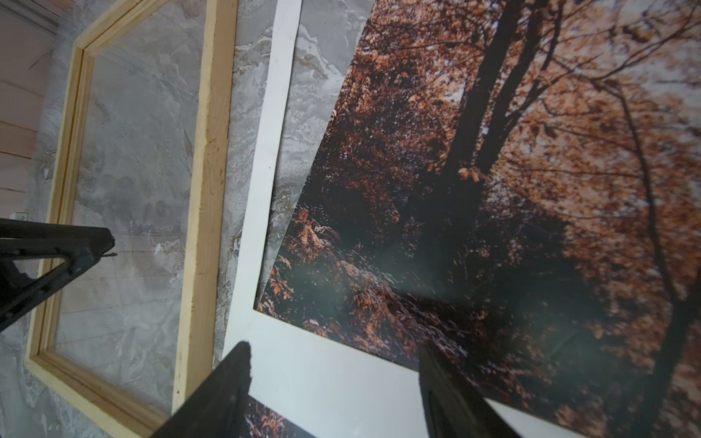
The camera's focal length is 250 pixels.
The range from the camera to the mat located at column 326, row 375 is 5.5 inches.
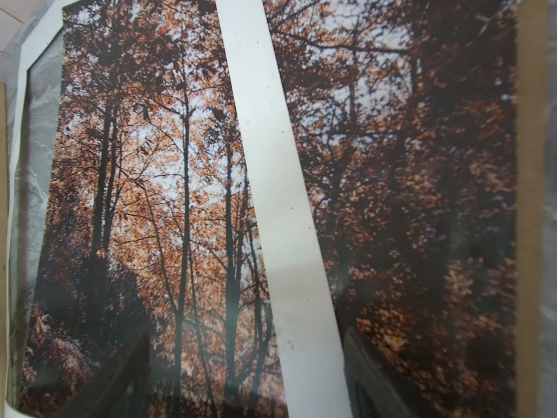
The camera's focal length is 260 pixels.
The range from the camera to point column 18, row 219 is 9.2 inches.
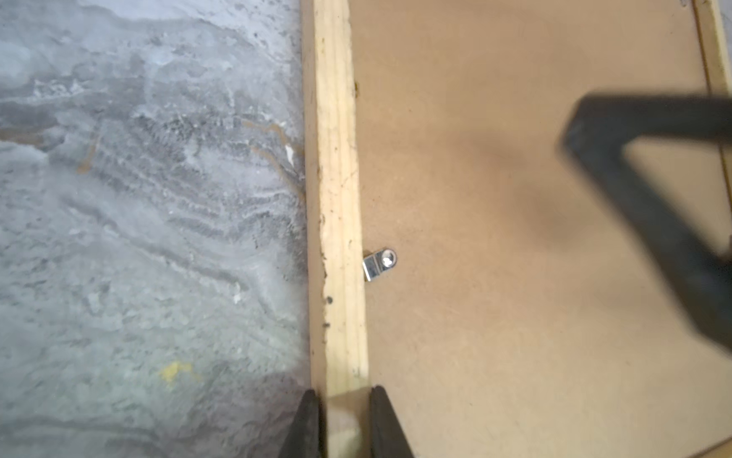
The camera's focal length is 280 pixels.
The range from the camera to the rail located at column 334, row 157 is 3.7 inches.
